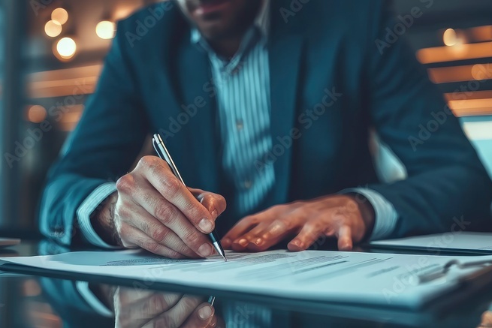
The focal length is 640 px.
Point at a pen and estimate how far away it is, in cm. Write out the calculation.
Position in the image: (176, 173)
Edges: (153, 135), (227, 260)
Size in the image = √((227 − 153)² + (260 − 135)²) = 145 px
Real size ≈ 10.6 cm
Distance from the camera = focal length × real size / size in the image = 640 × 10.6 / 145 = 46.8 cm
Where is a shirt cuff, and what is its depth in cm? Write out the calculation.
Position in the image: (88, 212)
Edges: (91, 243), (100, 185)
Size in the image = √((100 − 91)² + (243 − 185)²) = 59 px
Real size ≈ 5.6 cm
Distance from the camera = focal length × real size / size in the image = 640 × 5.6 / 59 = 60.7 cm
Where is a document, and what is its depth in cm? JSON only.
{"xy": [288, 272], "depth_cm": 36.6}
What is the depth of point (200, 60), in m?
0.892
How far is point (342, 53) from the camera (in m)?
0.836
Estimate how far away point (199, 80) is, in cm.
89.0
